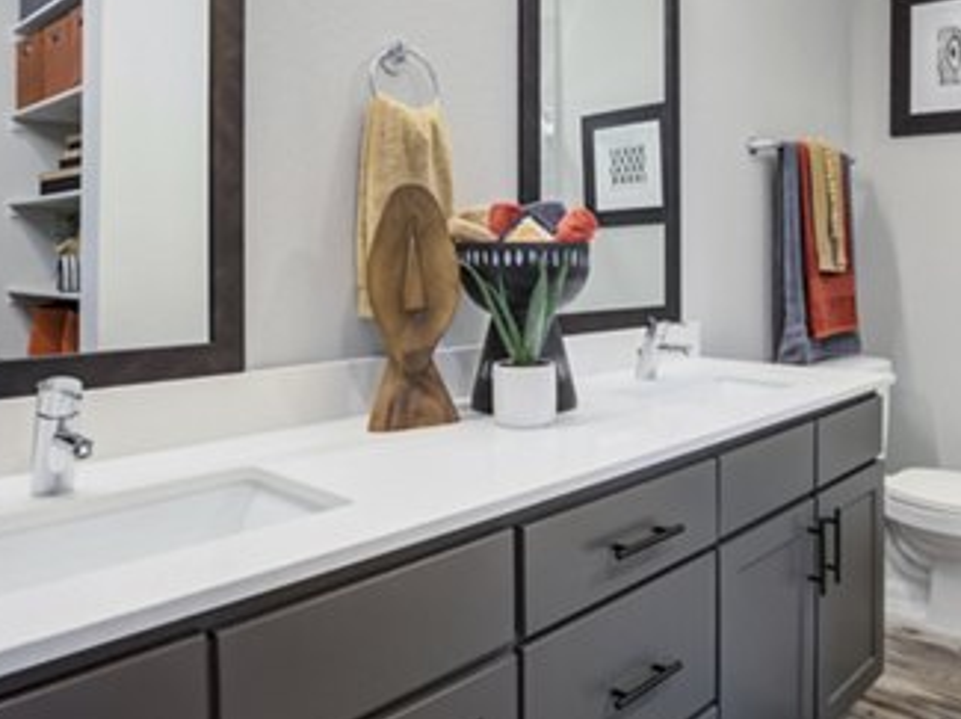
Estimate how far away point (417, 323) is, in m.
1.352
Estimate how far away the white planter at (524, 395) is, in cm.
139.5
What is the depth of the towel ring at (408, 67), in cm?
154.2
